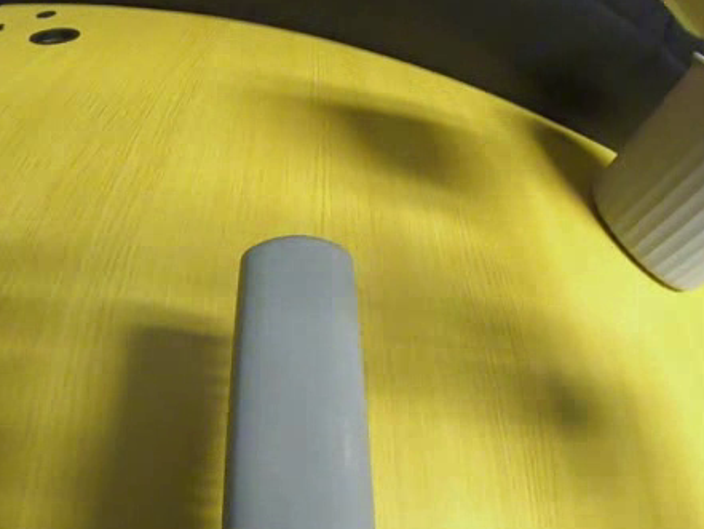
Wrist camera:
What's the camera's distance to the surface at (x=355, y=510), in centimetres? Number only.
10.5
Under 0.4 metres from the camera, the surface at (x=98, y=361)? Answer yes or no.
Yes
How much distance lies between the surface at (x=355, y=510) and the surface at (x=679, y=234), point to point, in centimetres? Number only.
48.9
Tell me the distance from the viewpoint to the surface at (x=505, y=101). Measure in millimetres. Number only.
665
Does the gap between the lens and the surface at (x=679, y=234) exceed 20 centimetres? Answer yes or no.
Yes
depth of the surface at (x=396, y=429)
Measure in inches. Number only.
9.9
